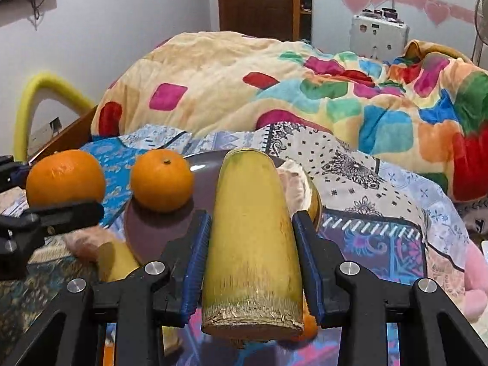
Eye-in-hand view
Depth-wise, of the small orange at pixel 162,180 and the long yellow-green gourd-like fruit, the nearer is the long yellow-green gourd-like fruit.
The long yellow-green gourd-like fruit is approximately 3.4 centimetres in width.
